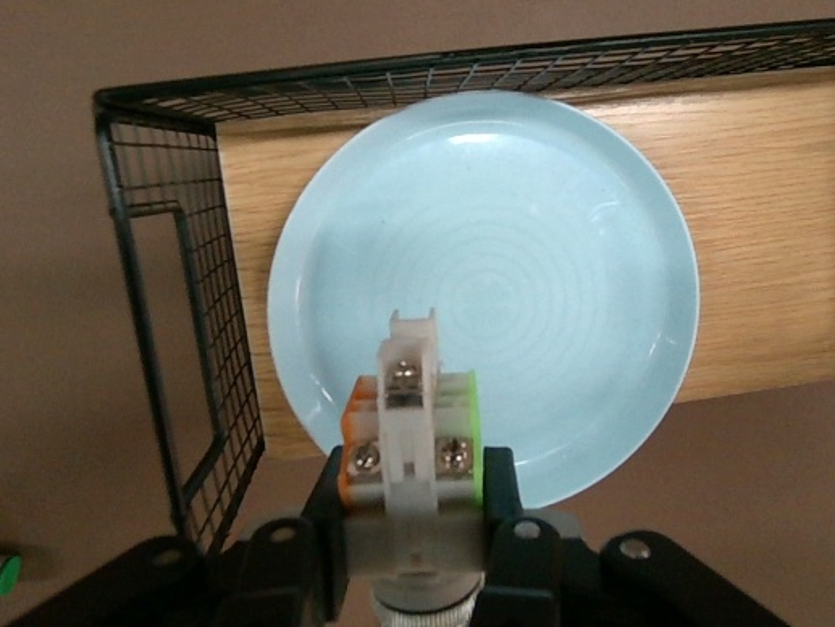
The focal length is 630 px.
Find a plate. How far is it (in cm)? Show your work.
Position in the image: (498, 210)
Opposite edges: (282, 233), (692, 344)
Apparent span = √((692 − 282)² + (344 − 233)²) = 425 px
True span ≈ 18.5 cm
Depth = focal length × true span / apparent span = 630 × 18.5 / 425 = 27.4 cm
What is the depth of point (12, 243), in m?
0.407
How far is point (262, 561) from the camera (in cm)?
10.7
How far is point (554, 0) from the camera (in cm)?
42.3
